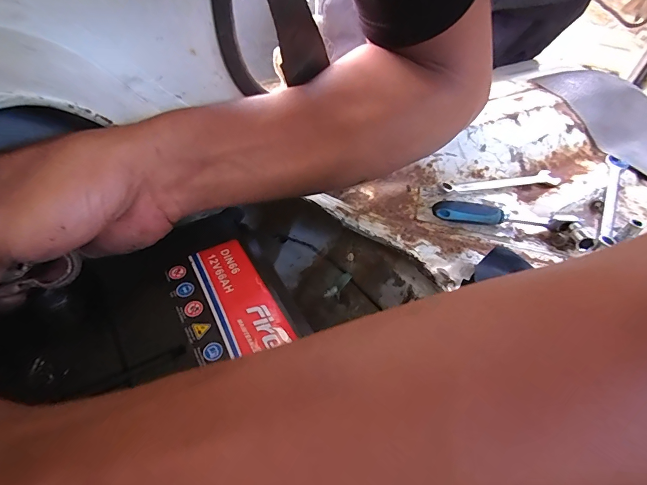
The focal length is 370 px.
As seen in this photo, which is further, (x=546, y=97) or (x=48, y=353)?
(x=546, y=97)

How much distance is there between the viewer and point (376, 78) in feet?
0.890

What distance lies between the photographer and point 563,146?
0.423 m

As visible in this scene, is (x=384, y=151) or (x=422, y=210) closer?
(x=384, y=151)

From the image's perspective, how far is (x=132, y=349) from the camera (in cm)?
20.0

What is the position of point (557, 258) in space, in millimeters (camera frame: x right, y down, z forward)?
(202, 14, 318)

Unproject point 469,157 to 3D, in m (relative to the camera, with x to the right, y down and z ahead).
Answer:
(0.154, -0.090, 0.389)

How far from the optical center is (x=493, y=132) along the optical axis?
395 millimetres

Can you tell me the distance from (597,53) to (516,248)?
85.4cm

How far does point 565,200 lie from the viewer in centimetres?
37.0

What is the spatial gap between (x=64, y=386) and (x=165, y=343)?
4.9 centimetres

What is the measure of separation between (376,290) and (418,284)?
4.1cm

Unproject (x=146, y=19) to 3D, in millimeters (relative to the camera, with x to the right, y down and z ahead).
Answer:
(-110, -139, 229)

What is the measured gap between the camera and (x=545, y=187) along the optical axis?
1.271ft

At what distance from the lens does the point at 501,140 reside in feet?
1.297

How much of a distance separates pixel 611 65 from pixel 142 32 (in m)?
1.064

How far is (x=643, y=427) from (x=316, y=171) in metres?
0.200

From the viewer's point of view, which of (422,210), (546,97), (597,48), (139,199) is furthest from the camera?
(597,48)

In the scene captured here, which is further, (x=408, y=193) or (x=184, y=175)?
(x=408, y=193)

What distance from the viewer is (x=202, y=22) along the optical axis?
244 millimetres

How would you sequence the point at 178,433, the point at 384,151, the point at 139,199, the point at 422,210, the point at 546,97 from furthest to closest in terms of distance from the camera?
1. the point at 546,97
2. the point at 422,210
3. the point at 384,151
4. the point at 139,199
5. the point at 178,433

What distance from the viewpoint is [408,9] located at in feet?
0.831

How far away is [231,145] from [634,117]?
536mm
